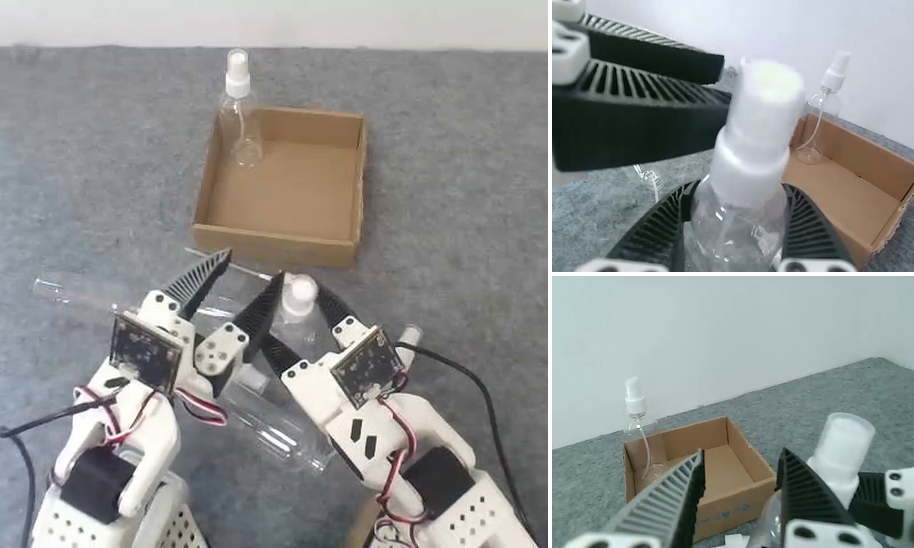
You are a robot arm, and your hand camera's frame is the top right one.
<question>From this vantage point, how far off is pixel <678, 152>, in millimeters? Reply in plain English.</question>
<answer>The range from the camera to pixel <678, 152> is 76 mm.</answer>
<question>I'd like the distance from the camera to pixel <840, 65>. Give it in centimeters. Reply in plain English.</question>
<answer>The distance between the lens and pixel <840, 65> is 28.4 cm.</answer>
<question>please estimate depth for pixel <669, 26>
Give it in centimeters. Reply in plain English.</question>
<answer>The distance between the lens and pixel <669, 26> is 71.9 cm.</answer>
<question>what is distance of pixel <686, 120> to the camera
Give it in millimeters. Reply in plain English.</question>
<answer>The distance between the lens and pixel <686, 120> is 72 mm.</answer>
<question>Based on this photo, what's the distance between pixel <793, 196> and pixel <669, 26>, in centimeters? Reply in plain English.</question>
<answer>Taking depth into account, pixel <793, 196> and pixel <669, 26> are 72.8 cm apart.</answer>
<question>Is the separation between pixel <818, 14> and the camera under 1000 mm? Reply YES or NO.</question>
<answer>YES</answer>
